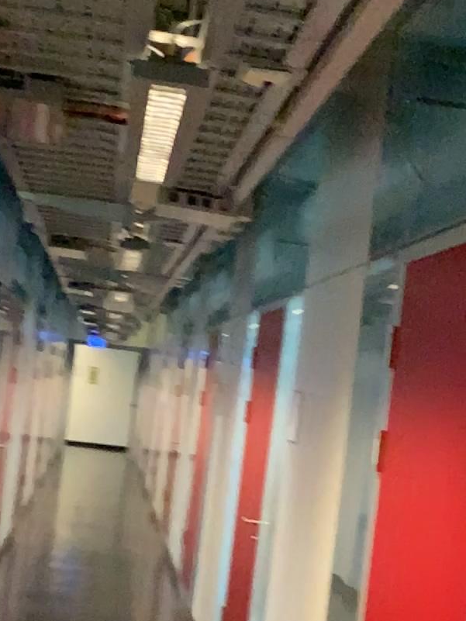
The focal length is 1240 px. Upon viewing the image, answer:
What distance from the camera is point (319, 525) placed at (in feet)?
13.5

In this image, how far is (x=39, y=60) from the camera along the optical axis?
2662 mm

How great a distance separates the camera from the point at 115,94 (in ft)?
9.72

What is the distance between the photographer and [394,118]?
430 cm

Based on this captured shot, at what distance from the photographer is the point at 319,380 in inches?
173

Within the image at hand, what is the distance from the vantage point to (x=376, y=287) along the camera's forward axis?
3998 mm
